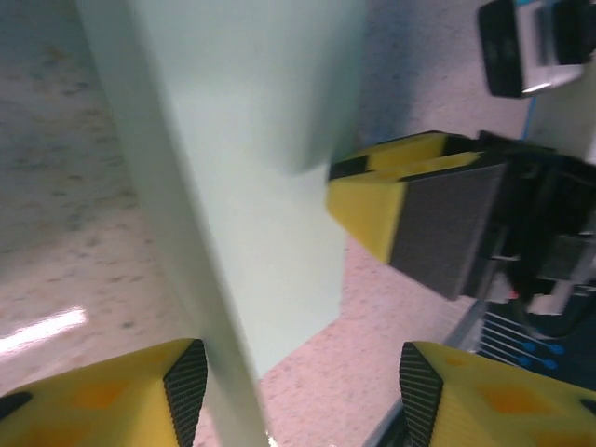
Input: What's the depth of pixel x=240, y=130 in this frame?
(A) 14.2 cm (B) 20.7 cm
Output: A
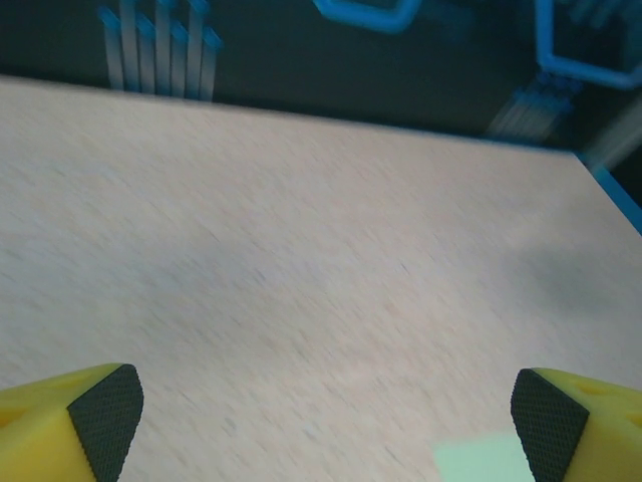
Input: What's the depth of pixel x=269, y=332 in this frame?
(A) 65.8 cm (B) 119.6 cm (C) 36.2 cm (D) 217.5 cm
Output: C
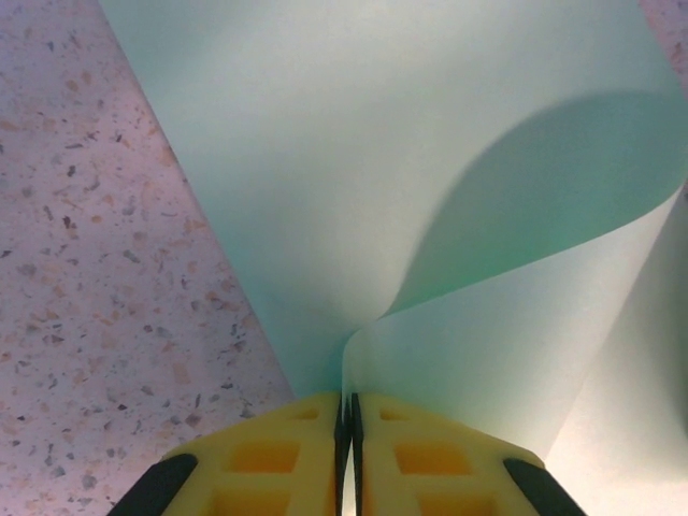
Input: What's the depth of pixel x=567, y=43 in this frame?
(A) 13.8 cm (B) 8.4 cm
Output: B
